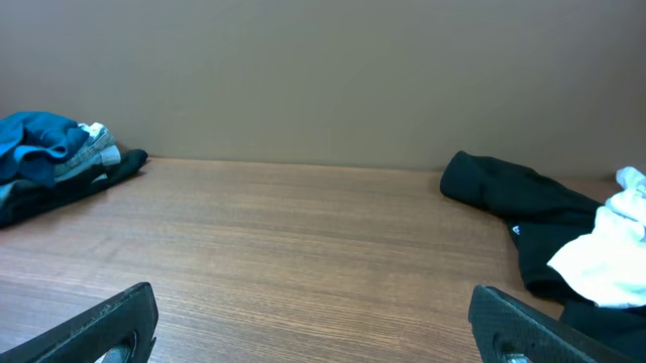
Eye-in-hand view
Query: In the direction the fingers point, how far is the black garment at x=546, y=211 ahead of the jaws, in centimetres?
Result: 27.6 centimetres
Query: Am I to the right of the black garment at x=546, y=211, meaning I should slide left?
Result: no
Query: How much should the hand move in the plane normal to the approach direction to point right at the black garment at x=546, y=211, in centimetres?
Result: right 27.6 centimetres; down 12.8 centimetres
